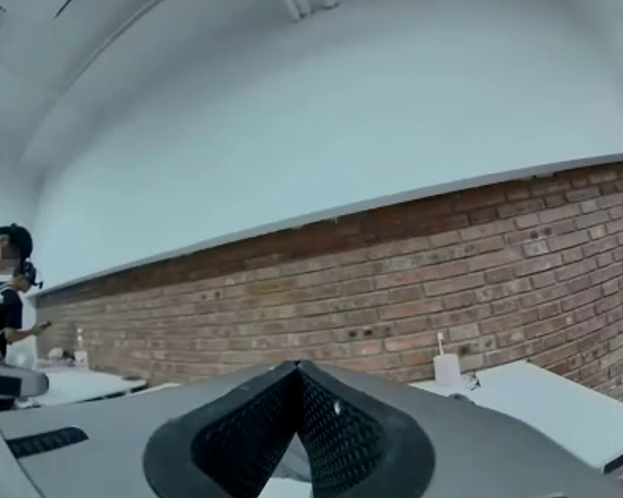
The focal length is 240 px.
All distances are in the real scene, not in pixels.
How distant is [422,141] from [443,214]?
0.288m

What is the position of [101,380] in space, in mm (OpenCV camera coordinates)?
(-1241, 794, 1019)

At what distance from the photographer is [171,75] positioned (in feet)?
4.567

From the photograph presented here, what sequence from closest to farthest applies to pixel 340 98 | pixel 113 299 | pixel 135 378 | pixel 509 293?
pixel 509 293 < pixel 340 98 < pixel 135 378 < pixel 113 299

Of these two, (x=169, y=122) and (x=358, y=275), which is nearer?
(x=358, y=275)

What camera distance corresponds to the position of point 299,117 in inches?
38.25

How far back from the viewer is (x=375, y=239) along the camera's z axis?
3.040 ft

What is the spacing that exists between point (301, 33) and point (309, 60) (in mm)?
278

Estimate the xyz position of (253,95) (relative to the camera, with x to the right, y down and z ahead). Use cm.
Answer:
(-28.9, -79.3, 108.1)

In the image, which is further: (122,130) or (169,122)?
(122,130)

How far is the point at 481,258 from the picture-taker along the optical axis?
79.9 cm

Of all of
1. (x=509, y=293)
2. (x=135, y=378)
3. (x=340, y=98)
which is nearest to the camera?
(x=509, y=293)

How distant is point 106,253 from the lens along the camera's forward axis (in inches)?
47.94

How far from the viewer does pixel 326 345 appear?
895 mm

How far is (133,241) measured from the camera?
114.6 cm

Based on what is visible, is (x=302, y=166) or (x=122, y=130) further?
(x=122, y=130)

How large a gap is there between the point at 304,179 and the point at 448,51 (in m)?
0.923

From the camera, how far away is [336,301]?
92.1cm

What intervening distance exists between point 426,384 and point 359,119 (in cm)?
103.1

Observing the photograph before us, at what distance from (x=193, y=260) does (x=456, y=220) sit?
48.42 inches

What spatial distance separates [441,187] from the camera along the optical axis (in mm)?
778

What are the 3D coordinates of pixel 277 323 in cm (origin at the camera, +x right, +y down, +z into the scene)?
(-14.1, 31.3, 96.8)

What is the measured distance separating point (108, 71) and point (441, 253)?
2.823m
